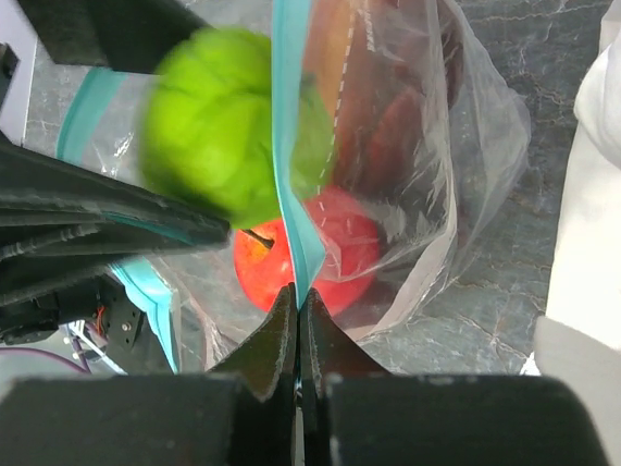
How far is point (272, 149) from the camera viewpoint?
0.443 ft

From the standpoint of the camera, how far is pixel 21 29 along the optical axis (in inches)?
24.56

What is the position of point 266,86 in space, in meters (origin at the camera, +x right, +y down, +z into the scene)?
(-0.014, -0.047, 0.136)

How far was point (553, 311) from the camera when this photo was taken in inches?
11.84

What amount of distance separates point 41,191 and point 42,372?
693 mm

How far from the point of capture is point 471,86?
0.301 metres

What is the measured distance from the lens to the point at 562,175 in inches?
11.70

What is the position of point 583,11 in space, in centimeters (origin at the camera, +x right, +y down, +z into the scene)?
(18.2, -14.7, 28.4)

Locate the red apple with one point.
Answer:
(347, 235)

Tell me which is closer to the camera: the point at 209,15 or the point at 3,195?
the point at 3,195

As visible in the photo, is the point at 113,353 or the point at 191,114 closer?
the point at 191,114

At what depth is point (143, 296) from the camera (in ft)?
0.637

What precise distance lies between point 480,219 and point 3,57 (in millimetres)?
298

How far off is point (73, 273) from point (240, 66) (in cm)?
8.7

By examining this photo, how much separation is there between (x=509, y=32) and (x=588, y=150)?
0.335 feet

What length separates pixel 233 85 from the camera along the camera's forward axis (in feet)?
0.429

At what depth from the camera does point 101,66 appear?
174 millimetres

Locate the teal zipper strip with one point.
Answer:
(293,138)

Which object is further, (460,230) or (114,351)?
(114,351)
